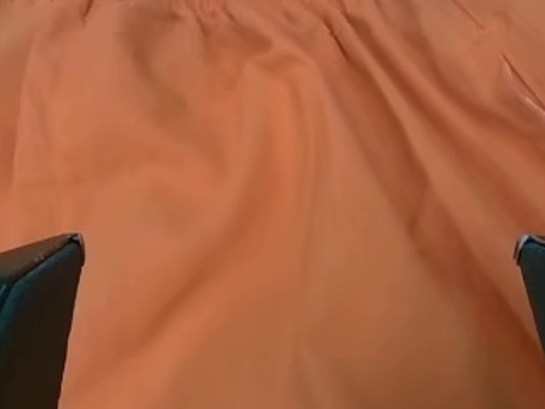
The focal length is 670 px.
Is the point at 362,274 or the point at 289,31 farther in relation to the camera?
the point at 289,31

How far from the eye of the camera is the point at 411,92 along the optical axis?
0.639ft

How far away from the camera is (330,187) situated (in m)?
0.179

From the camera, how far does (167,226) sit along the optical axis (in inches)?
7.62

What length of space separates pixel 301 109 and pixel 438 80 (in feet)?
0.130

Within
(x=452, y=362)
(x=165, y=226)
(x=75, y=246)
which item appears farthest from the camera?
(x=165, y=226)

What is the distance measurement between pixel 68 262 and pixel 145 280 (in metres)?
0.092

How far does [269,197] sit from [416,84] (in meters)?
0.054

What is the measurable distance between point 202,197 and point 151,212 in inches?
0.64

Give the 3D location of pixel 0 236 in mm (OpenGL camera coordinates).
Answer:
(-87, -10, -209)

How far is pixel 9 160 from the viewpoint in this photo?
0.733 feet

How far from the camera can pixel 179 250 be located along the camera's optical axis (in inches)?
7.39

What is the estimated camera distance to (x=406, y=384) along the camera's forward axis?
0.491ft

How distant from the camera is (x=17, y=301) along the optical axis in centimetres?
7.5

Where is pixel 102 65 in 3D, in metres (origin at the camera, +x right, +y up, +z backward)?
(-0.058, 0.048, -0.228)

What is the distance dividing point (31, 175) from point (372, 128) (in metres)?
0.111

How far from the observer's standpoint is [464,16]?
19.8cm

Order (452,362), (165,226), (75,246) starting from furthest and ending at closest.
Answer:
1. (165,226)
2. (452,362)
3. (75,246)

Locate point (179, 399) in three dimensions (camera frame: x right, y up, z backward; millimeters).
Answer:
(-23, -48, -162)

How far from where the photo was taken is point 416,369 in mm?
151

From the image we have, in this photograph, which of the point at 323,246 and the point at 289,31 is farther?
the point at 289,31

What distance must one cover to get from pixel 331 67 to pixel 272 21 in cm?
3.6

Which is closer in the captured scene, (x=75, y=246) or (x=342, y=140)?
(x=75, y=246)
